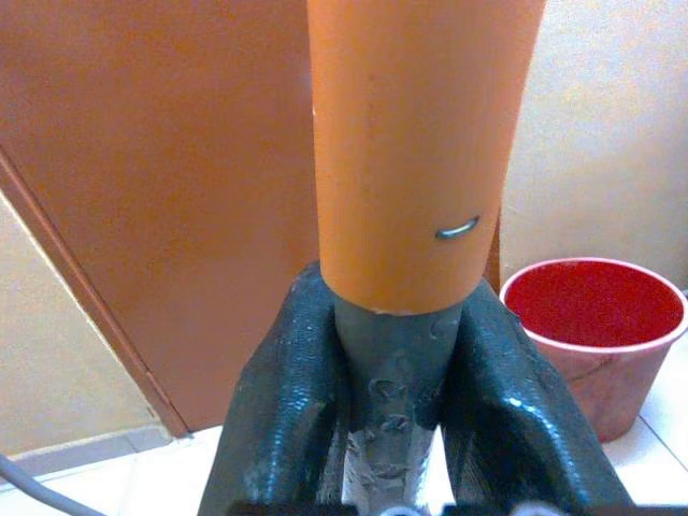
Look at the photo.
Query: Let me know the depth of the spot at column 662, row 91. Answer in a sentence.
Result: From the lens, the spot at column 662, row 91 is about 30.4 in away.
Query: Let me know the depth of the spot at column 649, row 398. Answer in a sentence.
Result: From the lens, the spot at column 649, row 398 is about 34.9 in away.
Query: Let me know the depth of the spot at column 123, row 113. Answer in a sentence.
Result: From the lens, the spot at column 123, row 113 is about 26.2 in away.
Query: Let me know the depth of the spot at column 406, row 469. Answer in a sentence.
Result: From the lens, the spot at column 406, row 469 is about 3.3 in away.
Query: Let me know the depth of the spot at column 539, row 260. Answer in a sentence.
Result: From the lens, the spot at column 539, row 260 is about 36.8 in away.
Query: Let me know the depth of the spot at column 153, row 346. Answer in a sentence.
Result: From the lens, the spot at column 153, row 346 is about 35.2 in away.
